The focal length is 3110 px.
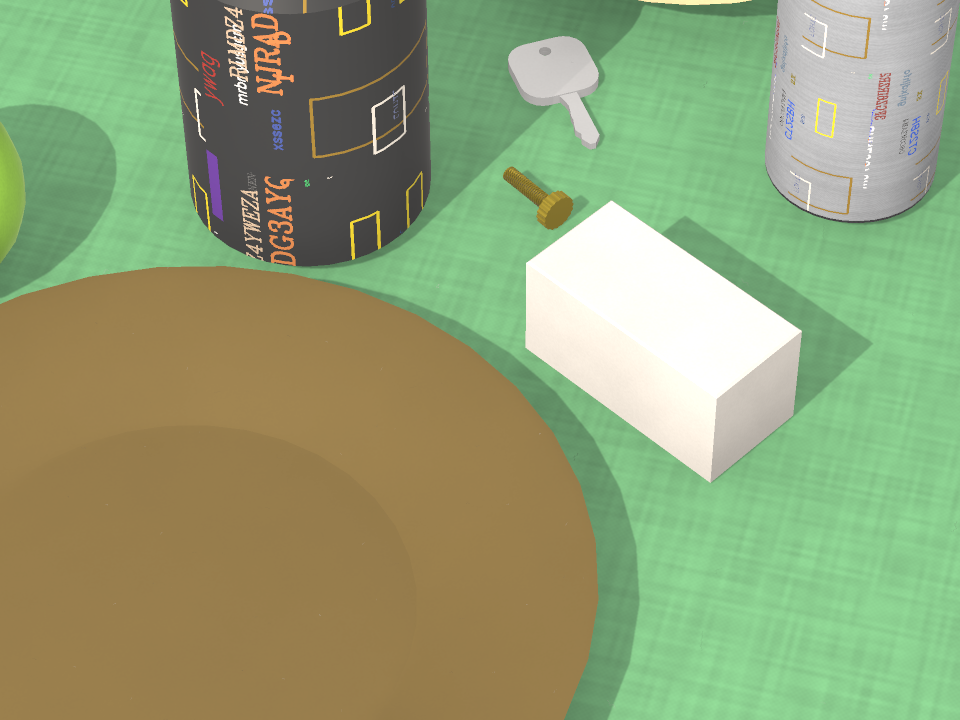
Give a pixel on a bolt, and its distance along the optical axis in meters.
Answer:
(547, 204), 0.949 meters

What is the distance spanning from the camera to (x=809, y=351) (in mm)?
923

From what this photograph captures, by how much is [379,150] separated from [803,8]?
13.0 cm

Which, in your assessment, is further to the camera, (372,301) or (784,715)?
(372,301)

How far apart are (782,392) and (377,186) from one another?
5.36 inches

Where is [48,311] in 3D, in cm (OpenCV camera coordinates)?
(-12.7, -1.4, 91.2)

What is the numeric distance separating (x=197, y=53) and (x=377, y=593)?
164 millimetres

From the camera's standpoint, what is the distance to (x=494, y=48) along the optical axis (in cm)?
101.2

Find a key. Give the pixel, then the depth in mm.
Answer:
(558, 79), 997 mm

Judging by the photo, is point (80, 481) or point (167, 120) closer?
point (80, 481)

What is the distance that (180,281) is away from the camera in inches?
36.16

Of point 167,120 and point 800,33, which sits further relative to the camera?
point 167,120

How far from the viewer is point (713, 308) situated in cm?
88.3

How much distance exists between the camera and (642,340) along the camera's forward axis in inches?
34.44

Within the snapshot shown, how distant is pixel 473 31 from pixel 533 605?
0.812ft

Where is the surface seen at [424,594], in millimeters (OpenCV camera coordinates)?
(-15, 65, 857)

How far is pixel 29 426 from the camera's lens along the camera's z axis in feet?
2.936

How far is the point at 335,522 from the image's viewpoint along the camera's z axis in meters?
0.875

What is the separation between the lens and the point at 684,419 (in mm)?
880
